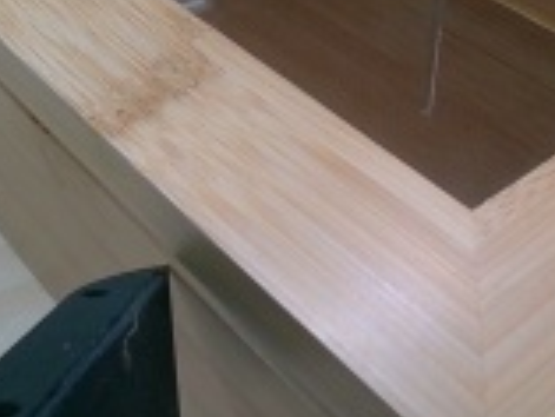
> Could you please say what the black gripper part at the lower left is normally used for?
Grasping and holding objects
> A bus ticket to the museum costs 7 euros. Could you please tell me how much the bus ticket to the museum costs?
The bus ticket to the museum costs 7 euros.
> Depth estimate for the spot at pixel (167,263), please.
Estimated at 9.2 cm.
> What's the camera's distance to the spot at pixel (256,157)?
I'd estimate 8.3 cm.
> In terms of distance from the camera, does the spot at pixel (242,355) exceed the spot seen at (471,365)? True or false?
true
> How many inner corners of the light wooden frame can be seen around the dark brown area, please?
One inner corner
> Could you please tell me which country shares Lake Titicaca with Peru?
Bolivia
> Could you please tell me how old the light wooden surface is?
I'm sorry, but I can't tell its age from the photo.
